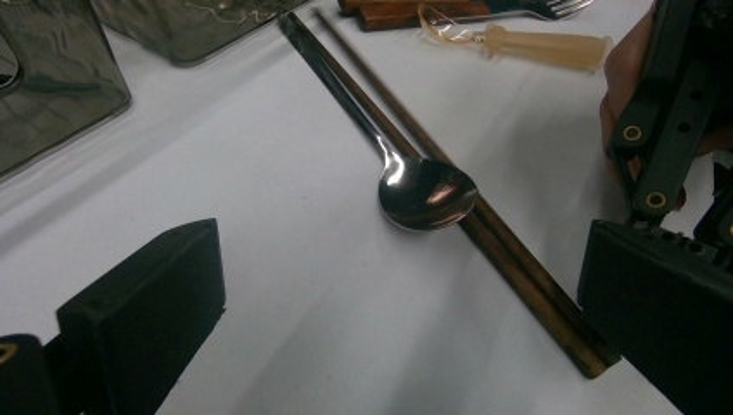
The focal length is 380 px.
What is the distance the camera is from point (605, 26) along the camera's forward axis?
29.2 cm

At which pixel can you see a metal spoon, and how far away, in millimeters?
(427, 194), 154 millimeters

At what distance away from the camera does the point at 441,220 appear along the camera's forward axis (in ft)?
0.488

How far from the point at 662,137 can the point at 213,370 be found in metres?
0.158

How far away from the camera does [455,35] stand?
0.255 metres

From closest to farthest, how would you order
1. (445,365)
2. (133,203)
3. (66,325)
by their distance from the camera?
1. (66,325)
2. (445,365)
3. (133,203)

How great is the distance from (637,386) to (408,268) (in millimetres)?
89

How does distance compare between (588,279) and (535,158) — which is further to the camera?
(535,158)

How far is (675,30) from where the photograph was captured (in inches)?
4.60

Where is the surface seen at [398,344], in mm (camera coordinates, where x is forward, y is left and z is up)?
(129, -11, -47)

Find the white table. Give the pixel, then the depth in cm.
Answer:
(286,215), 15.5 cm

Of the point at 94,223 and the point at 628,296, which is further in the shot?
the point at 94,223

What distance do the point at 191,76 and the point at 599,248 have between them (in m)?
0.201

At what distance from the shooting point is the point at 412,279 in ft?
0.474

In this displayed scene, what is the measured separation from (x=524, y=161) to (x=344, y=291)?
0.117m

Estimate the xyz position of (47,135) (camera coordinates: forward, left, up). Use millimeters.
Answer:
(153, 132, 30)

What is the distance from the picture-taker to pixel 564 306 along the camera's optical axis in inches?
5.62

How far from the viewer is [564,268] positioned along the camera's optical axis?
15.6 cm

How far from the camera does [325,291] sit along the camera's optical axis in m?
0.137
